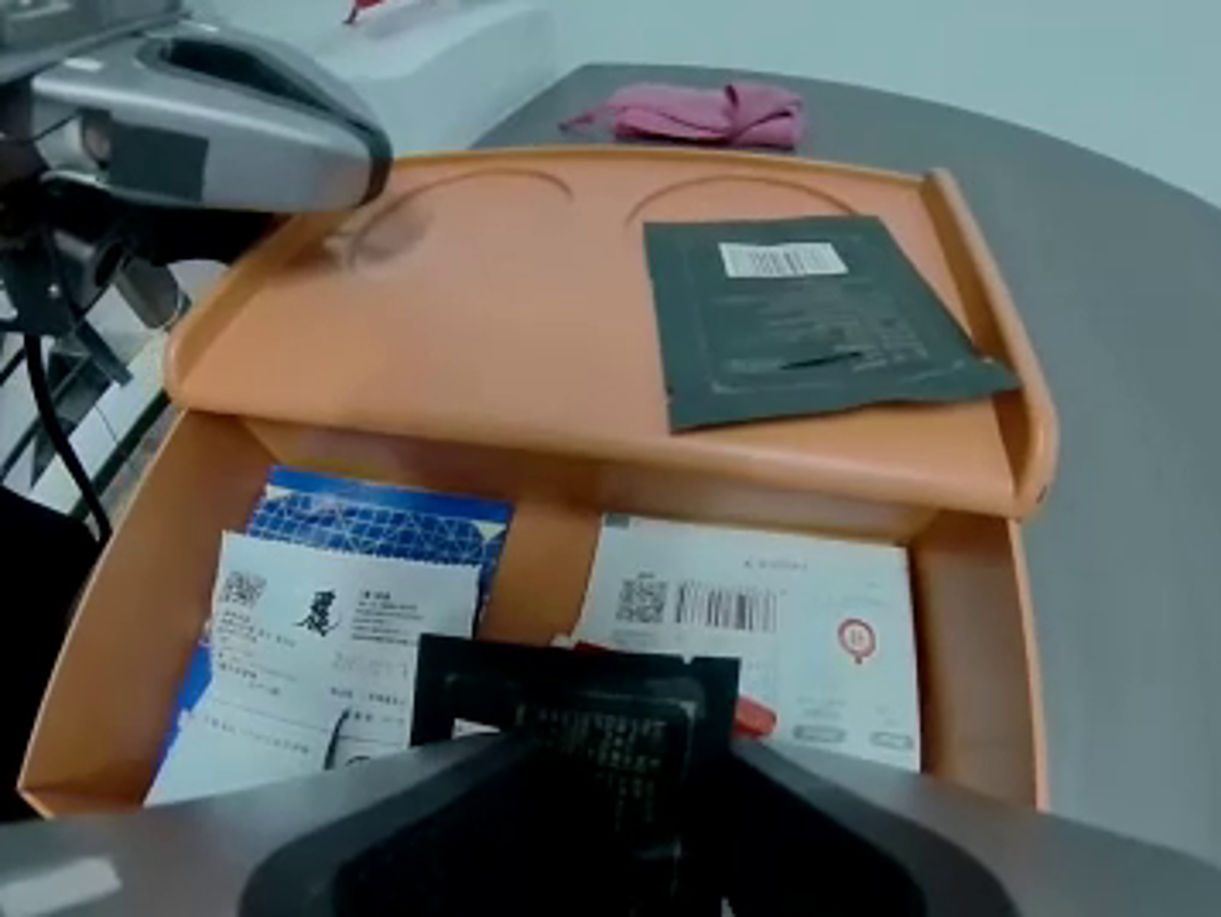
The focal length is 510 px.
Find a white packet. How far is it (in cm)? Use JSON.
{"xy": [754, 634], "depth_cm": 13.7}
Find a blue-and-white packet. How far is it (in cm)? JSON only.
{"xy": [330, 614], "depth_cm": 14.0}
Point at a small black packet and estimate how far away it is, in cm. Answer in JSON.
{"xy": [617, 785], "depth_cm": 9.8}
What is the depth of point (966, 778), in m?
0.101
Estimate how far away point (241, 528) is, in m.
0.156
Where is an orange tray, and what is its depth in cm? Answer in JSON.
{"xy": [477, 292], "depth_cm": 14.0}
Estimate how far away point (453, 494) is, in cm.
16.8
